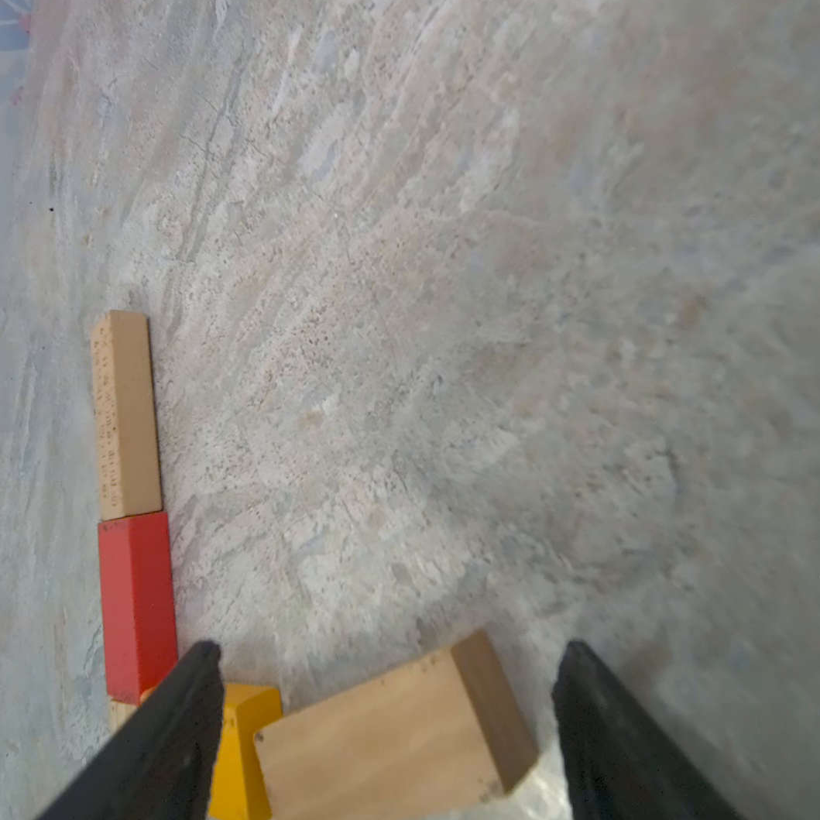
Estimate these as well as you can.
Tell me how long the plain wooden block seen at (120,334) is, end to end. (Unit: centimeters) Answer: 7.4 centimetres
Distance of the plain wooden block seen at (120,334) from the lens (centimeters)? Answer: 20.5 centimetres
How broad is the plain wooden block seen at (120,334) (centimeters)? Answer: 2.3 centimetres
what is distance of the red block seen at (141,650) to the camera
(Unit: centimeters) Answer: 18.2 centimetres
